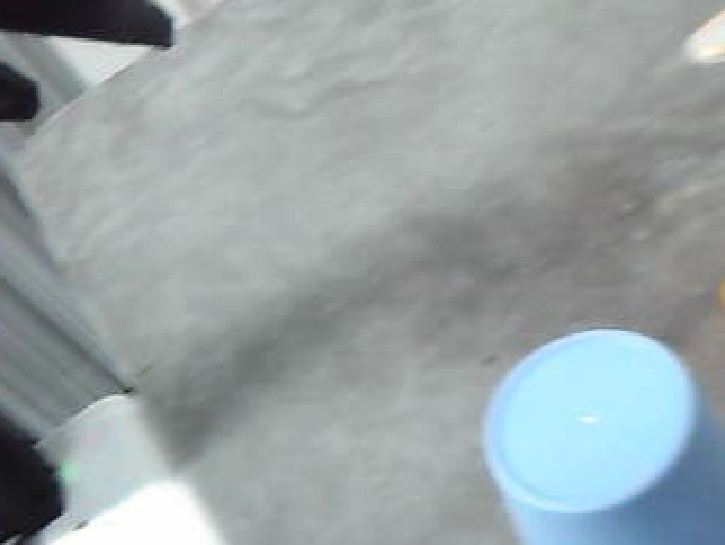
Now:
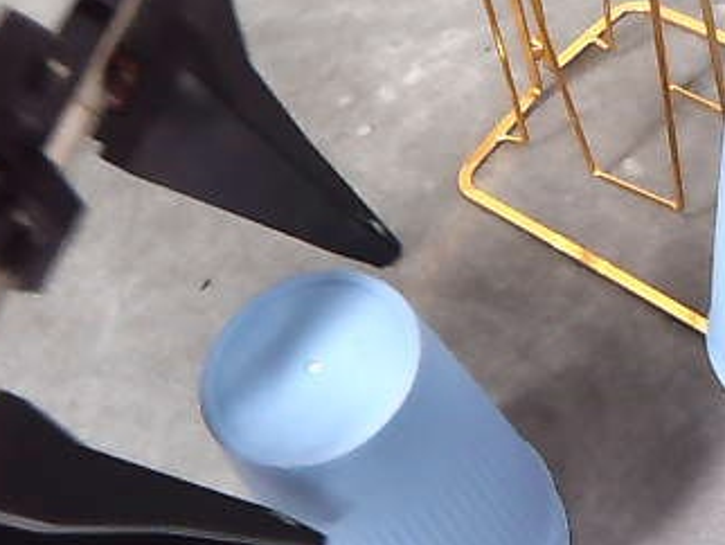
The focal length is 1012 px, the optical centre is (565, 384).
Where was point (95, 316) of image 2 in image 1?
[394, 380]
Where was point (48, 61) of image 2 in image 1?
moved
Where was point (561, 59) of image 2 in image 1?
out of view
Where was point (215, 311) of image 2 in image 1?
[493, 388]
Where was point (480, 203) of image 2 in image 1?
out of view
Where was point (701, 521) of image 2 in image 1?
out of view
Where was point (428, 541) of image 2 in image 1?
out of view
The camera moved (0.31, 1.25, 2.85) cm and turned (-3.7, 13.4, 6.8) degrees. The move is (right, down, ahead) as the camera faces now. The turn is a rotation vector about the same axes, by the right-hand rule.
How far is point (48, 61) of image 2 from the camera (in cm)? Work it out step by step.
Same point in image 1: it moved, so can't triangulate
Depth ≈ 21.0 cm
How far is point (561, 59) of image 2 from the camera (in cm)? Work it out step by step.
Same point in image 1: out of view, so can't triangulate
Depth ≈ 45.5 cm
